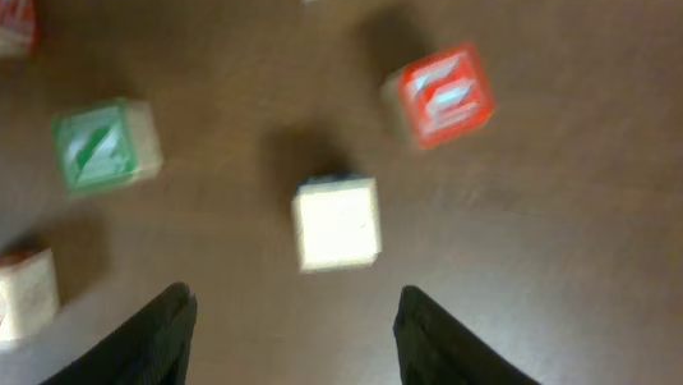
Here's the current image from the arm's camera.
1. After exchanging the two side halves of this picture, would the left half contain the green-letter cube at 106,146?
No.
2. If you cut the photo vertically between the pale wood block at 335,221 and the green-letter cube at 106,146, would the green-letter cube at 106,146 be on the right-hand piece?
No.
